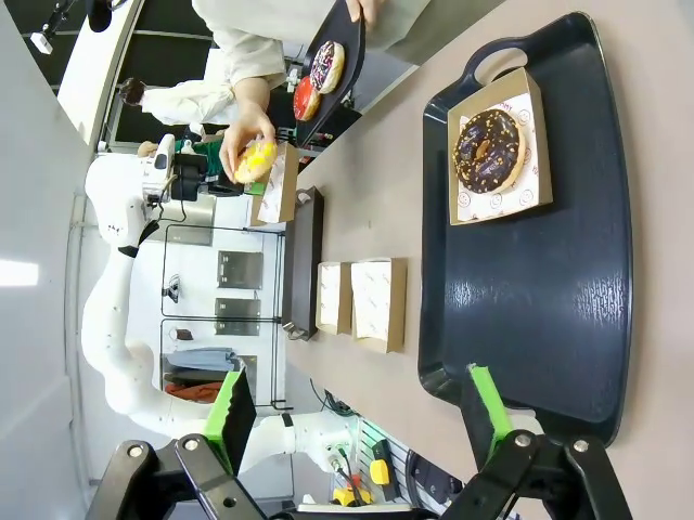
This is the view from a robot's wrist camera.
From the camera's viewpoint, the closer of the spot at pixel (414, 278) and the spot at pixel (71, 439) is the spot at pixel (414, 278).
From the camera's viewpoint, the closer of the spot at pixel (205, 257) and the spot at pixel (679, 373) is the spot at pixel (679, 373).
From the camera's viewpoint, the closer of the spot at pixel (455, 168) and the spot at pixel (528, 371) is the spot at pixel (528, 371).
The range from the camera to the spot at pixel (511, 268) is 0.381 m.
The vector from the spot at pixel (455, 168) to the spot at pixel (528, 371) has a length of 0.231 m.
